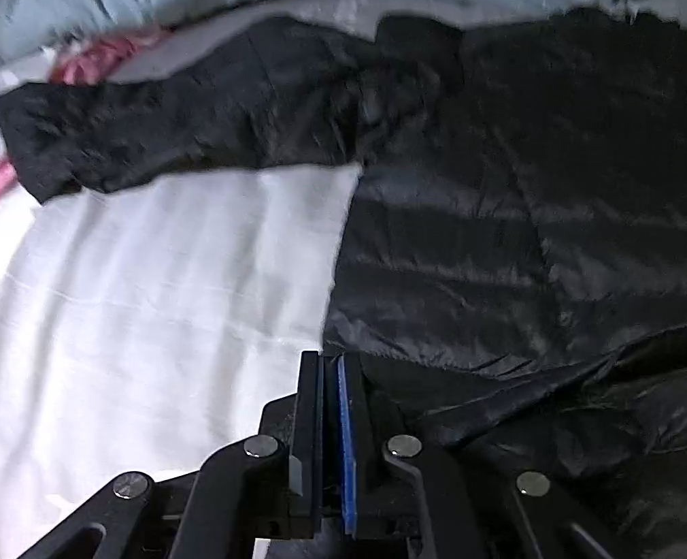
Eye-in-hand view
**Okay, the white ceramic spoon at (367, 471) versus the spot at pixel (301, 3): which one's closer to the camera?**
Not in the image.

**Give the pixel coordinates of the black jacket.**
(562, 210)

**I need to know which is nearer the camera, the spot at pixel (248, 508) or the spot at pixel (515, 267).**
The spot at pixel (248, 508).

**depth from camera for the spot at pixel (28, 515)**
~4.7 in.

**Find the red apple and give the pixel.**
Red apple not found.

